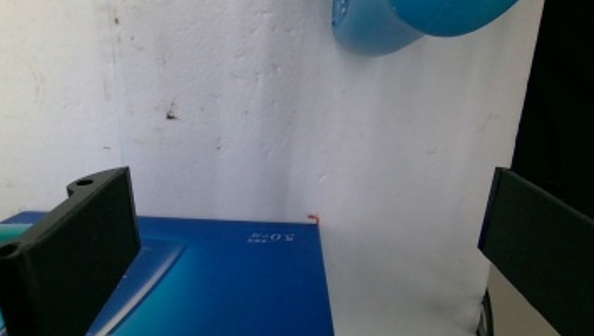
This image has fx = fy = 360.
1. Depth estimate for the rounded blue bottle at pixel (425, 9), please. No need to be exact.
It's roughly 114 millimetres from the lens.
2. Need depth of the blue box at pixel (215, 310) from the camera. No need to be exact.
Roughly 174 millimetres.
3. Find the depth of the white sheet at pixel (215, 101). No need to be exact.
266 millimetres from the camera.
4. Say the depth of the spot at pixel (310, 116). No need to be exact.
Looks like 269 millimetres.
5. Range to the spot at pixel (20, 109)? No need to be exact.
About 265 millimetres from the camera.
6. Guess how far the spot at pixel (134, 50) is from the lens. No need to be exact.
Close to 256 millimetres.
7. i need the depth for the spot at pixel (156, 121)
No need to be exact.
269 millimetres, roughly.
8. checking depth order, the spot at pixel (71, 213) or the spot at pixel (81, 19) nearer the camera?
The nearer one is the spot at pixel (71, 213).
